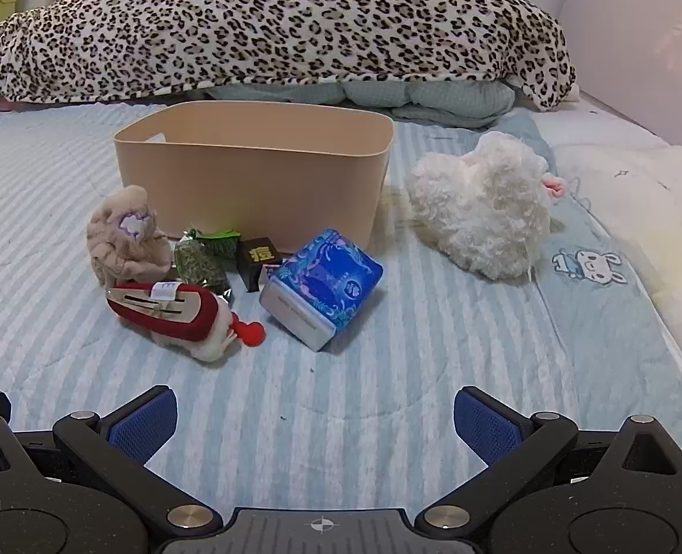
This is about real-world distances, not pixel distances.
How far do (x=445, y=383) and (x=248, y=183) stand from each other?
0.813 feet

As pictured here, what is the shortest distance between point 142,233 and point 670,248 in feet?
2.008

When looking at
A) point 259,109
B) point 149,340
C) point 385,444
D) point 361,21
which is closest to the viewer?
point 385,444

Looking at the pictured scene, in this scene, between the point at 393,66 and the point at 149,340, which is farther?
the point at 393,66

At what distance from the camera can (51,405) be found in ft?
0.867

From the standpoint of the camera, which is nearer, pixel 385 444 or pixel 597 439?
pixel 597 439

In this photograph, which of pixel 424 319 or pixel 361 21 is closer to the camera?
pixel 424 319

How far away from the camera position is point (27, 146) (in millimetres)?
638

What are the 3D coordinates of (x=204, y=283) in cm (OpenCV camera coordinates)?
(-11.5, 0.5, 35.4)

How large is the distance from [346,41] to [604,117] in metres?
0.627

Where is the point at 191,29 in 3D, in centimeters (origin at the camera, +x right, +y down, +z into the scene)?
(-30.6, -52.1, 76.5)

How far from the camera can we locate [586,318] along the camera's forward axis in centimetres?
40.8

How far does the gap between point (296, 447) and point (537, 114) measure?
35.21 inches

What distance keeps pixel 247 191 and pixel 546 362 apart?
0.315m

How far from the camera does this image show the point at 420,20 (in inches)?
30.16

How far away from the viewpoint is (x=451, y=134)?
84.3cm

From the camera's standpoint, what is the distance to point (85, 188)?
524mm

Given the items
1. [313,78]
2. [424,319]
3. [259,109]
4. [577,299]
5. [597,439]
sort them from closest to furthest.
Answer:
[597,439] → [424,319] → [577,299] → [259,109] → [313,78]

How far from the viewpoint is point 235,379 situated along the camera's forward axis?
12.29 inches

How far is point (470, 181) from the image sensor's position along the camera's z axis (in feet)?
1.454

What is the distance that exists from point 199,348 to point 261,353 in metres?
0.051

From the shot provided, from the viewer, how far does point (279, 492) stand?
25.1cm

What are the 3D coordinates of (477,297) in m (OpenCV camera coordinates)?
(0.137, 0.020, 0.424)
